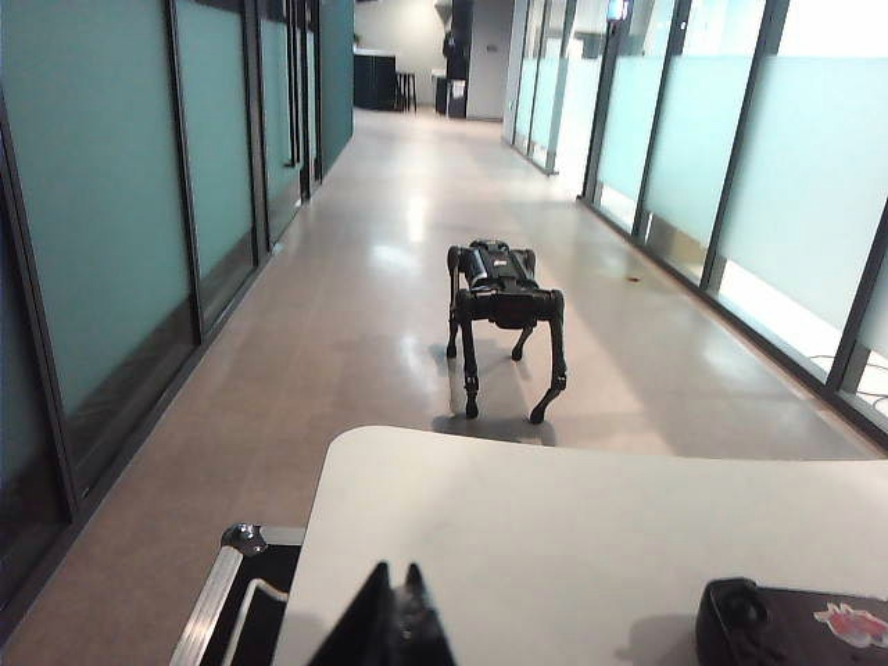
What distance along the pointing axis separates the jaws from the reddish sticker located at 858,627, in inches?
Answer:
7.9 inches
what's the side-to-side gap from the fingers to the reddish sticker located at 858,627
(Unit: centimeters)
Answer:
right by 26.6 centimeters
